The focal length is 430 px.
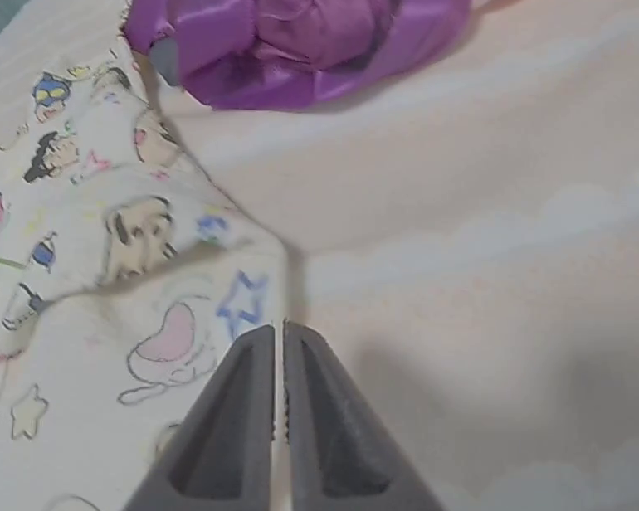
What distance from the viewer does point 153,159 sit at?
0.188 metres

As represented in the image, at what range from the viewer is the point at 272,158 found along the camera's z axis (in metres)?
0.182

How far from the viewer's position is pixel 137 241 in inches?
6.44

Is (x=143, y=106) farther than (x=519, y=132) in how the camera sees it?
Yes

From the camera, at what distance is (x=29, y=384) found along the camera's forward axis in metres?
0.167

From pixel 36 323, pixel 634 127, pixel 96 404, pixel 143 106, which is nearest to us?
pixel 634 127

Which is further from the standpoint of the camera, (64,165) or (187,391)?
(64,165)

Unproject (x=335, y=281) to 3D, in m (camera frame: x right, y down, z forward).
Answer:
(0.005, 0.009, 0.146)

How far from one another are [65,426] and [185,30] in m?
0.179

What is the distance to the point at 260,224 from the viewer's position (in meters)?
0.168

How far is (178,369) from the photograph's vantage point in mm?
149

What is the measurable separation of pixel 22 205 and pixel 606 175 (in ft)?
0.989

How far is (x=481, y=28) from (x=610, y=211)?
11.2 centimetres

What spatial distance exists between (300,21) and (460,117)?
0.078 m

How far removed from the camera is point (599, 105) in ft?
0.450

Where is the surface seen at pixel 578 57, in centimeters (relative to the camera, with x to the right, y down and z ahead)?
(11.0, -7.3, 15.0)

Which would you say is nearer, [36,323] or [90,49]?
[36,323]

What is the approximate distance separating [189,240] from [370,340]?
0.074 meters

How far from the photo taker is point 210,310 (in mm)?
155

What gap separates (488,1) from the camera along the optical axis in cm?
18.5

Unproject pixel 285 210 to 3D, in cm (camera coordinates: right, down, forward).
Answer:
(-1.3, -1.7, 16.7)

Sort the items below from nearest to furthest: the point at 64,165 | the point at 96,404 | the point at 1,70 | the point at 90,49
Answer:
1. the point at 96,404
2. the point at 64,165
3. the point at 90,49
4. the point at 1,70

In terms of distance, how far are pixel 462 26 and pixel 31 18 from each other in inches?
29.23
